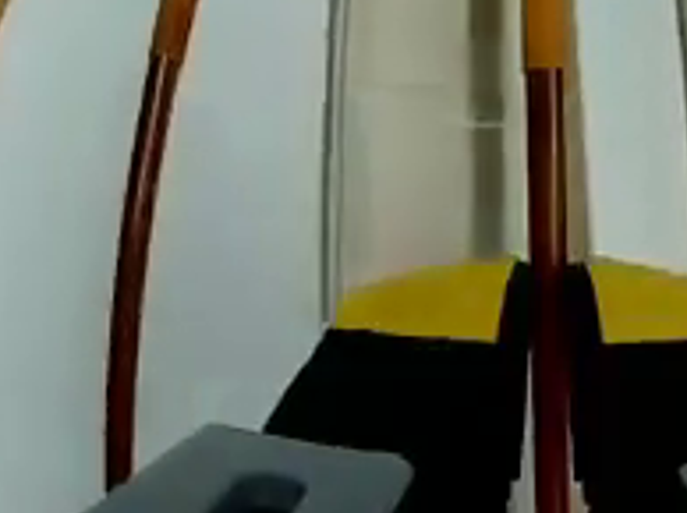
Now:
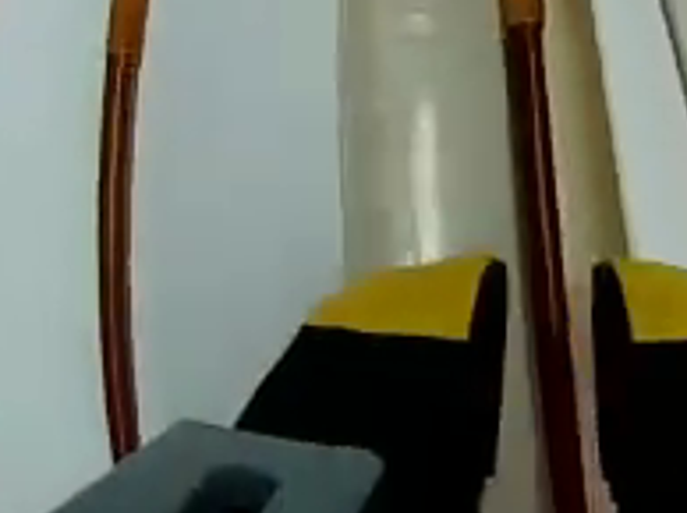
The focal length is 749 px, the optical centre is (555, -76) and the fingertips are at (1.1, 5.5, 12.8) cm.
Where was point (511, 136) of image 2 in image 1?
[528, 183]
